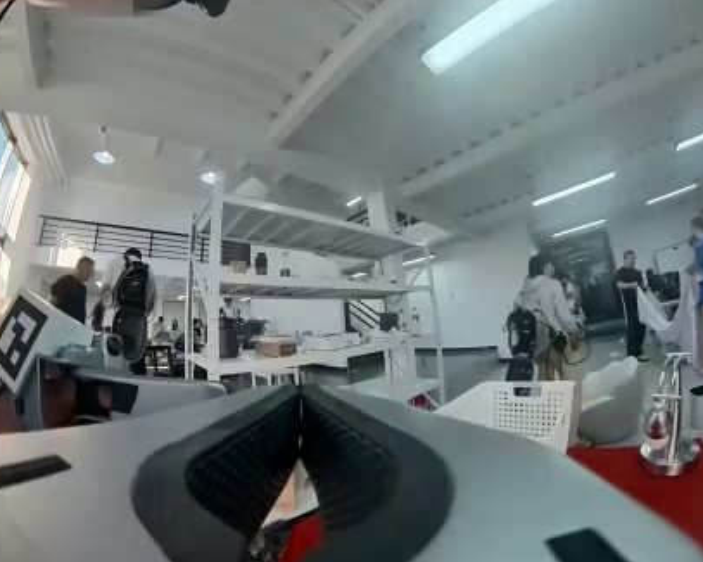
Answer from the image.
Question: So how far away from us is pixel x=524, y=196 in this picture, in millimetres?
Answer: 4251 mm

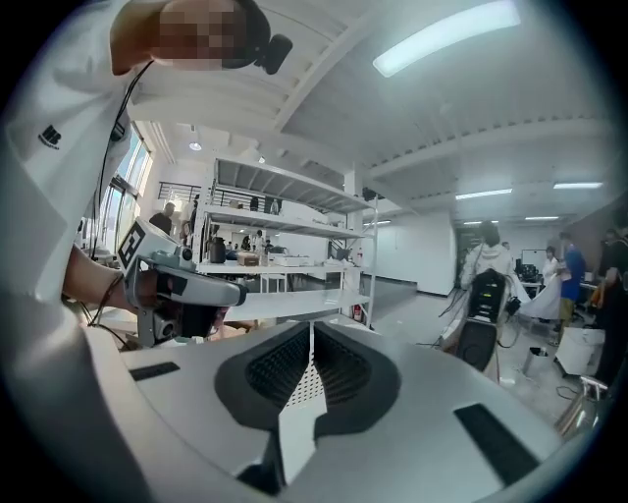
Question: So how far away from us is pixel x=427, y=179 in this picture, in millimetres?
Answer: 2676 mm

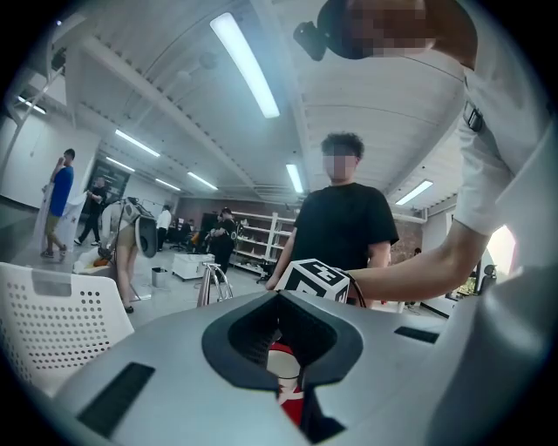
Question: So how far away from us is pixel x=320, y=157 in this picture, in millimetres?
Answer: 2462 mm

